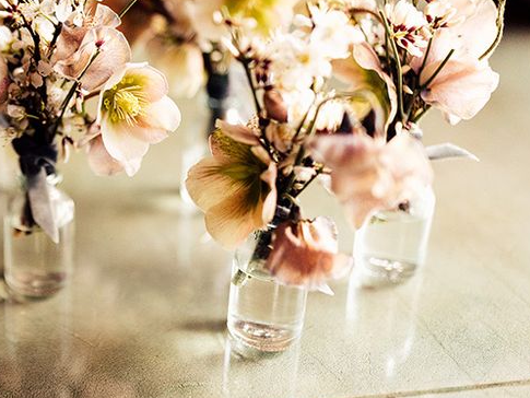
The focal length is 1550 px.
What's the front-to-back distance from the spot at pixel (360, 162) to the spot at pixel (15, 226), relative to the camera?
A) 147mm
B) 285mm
A
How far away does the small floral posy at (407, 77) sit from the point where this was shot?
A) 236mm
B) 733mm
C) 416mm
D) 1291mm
B
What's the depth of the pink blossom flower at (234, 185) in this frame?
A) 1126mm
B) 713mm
B
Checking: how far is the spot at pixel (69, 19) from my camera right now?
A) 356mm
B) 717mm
B
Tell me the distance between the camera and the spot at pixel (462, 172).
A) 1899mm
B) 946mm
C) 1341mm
B
